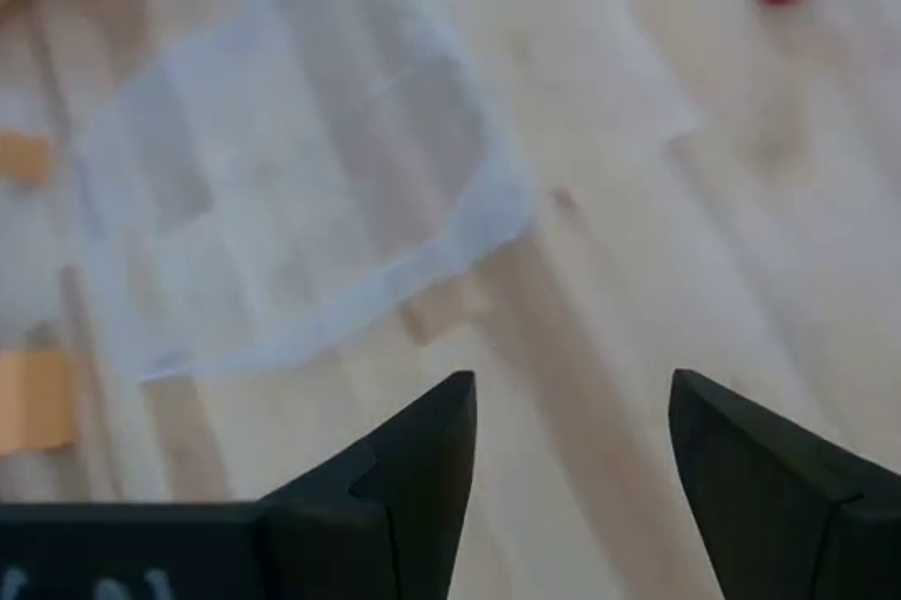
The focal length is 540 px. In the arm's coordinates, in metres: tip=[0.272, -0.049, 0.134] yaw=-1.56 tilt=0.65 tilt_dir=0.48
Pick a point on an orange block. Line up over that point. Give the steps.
Orange block: at (34, 380)
Where the gripper would land: (650, 409)
Gap right in the image ≈ -0.378 m
Gap up in the image ≈ 0.017 m
Image right, in the arm's axes = (cos(yaw), sin(yaw)) = (cos(-1.56), sin(-1.56)) = (0.011, -1.000)
Image up, in the arm's axes = (-sin(yaw), cos(yaw)) = (1.000, 0.011)
Move = gap right * image right + gap up * image up = -0.378 * (0.011, -1.000) + 0.017 * (1.000, 0.011) = (0.013, 0.378) m
Goal = tip + move = (0.272, -0.049) + (0.013, 0.378) = (0.285, 0.329) m
Length of the move = sqrt(0.013^2 + 0.378^2) = 0.378 m
Already lined up (within 0.02 m)? 0.378 >= 0.02, so no
